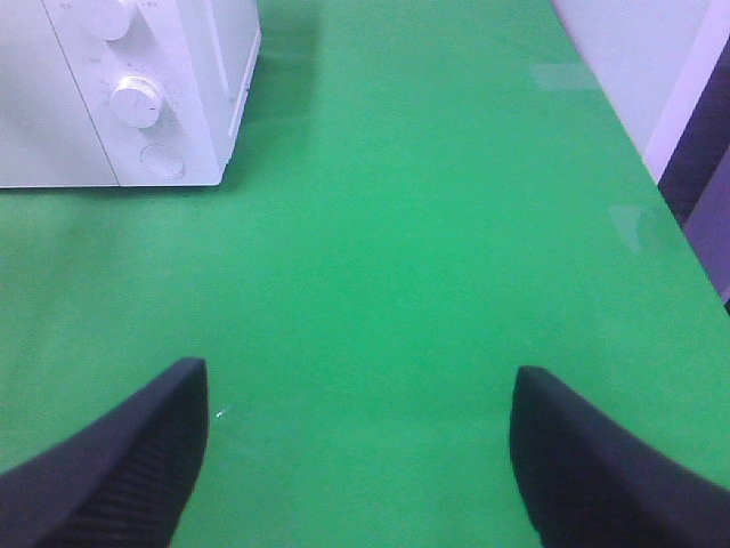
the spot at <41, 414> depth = 15.4 in
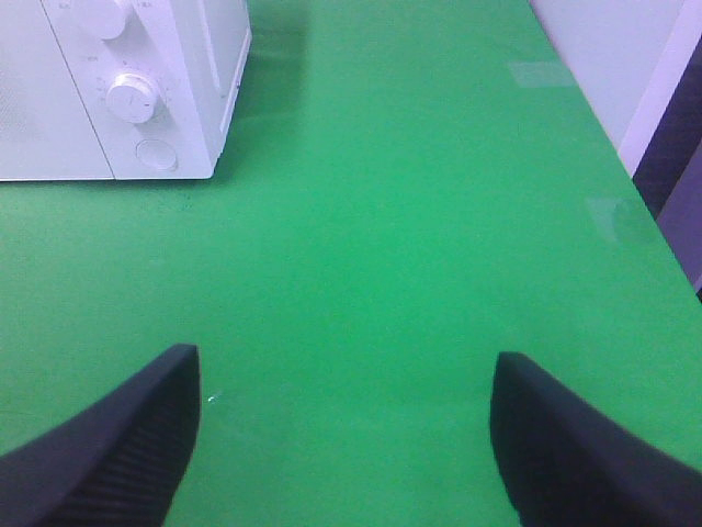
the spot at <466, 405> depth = 15.2 in
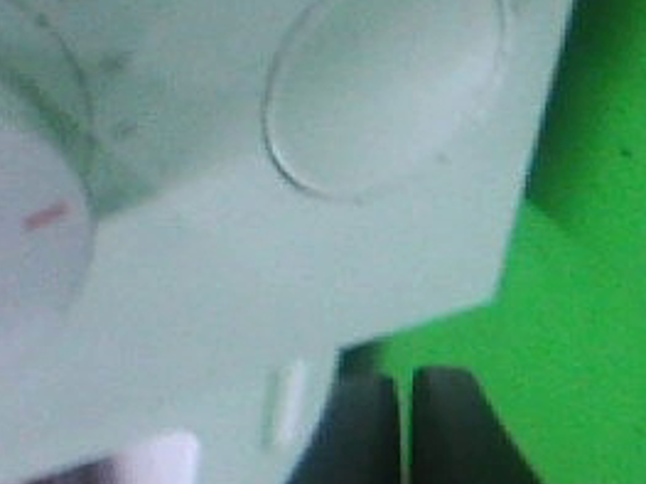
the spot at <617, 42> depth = 6.8 in
